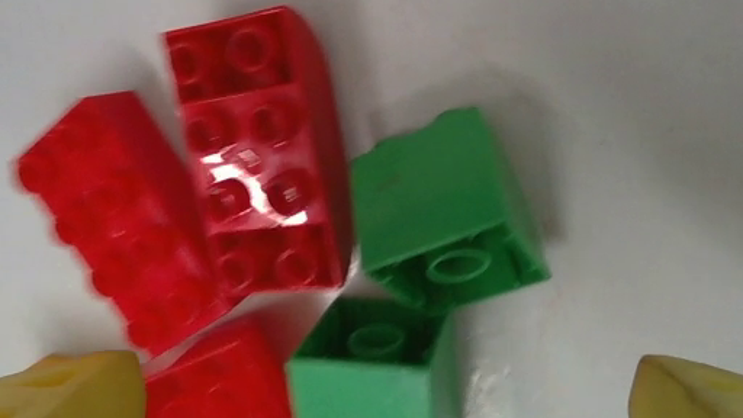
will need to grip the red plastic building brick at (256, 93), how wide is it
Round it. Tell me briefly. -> Best guess: 3 centimeters.
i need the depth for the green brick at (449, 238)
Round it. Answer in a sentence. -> It's about 11 centimeters away.
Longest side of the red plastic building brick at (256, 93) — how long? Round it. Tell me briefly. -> Around 6 centimeters, longest side.
